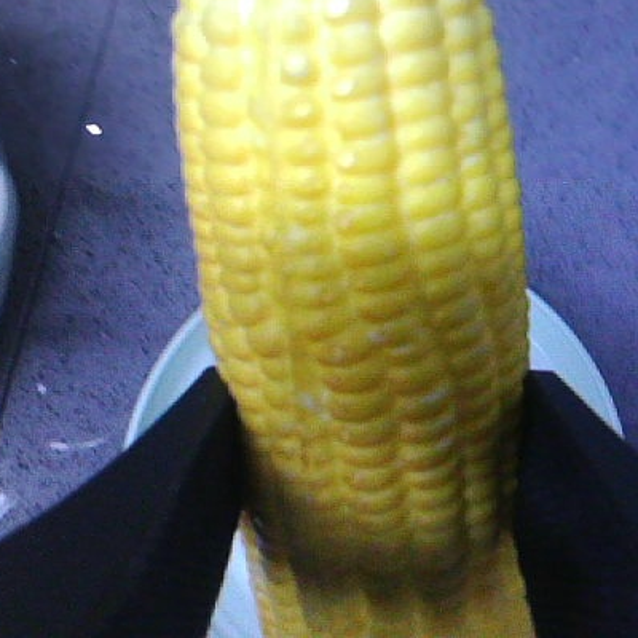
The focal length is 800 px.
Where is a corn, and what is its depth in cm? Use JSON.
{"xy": [346, 134], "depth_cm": 9.0}
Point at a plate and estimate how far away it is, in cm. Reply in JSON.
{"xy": [555, 350], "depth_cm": 34.1}
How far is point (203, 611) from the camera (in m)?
0.089
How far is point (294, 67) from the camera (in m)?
0.088
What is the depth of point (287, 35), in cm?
8.7
